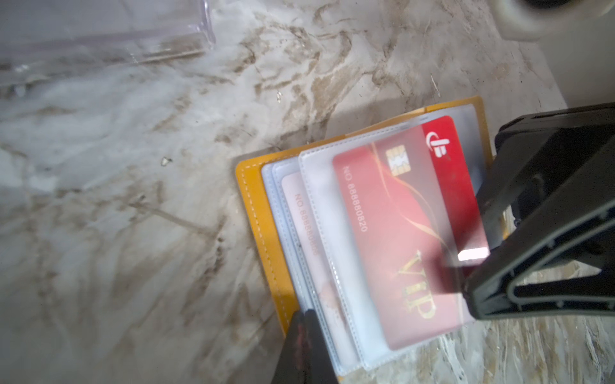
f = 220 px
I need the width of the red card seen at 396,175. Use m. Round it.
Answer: 0.05 m
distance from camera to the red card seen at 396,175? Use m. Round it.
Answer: 0.09 m
